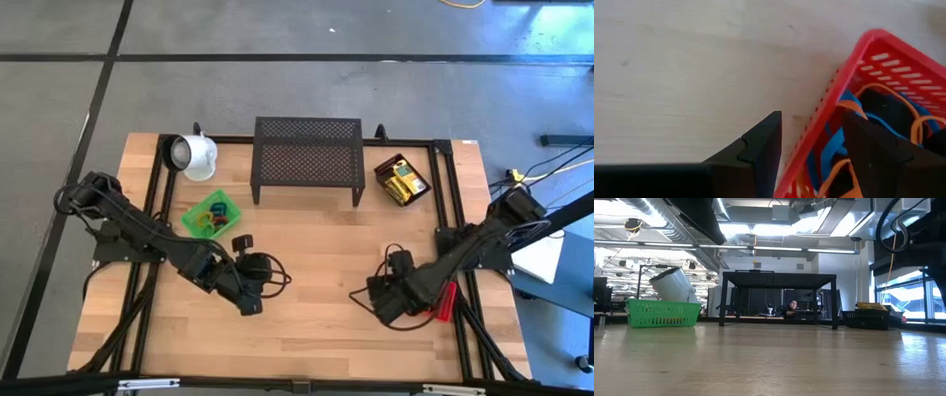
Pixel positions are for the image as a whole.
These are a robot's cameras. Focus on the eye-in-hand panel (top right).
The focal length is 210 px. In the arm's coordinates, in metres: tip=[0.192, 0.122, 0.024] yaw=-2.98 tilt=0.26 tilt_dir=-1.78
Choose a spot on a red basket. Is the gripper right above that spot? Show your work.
Red basket: at (892, 54)
Where the gripper would land: (816, 120)
Error right in the image ≈ 0.035 m
Error up in the image ≈ 0.035 m
Image right, in the arm's axes = (cos(yaw), sin(yaw)) = (cos(-2.98), sin(-2.98)) = (-0.987, -0.161)
Image up, in the arm's axes = (-sin(yaw), cos(yaw)) = (0.161, -0.987)
Move = error right × image right + error up × image up = 0.035 × (-0.987, -0.161) + 0.035 × (0.161, -0.987) = (-0.029, -0.040) m
Target = tip + move = (0.192, 0.122) + (-0.029, -0.040) = (0.163, 0.082) m
Distance to move = √((-0.029)² + (-0.040)²) = 0.049 m
Lined up (within 0.02 m)? 0.049 ≥ 0.02, so no
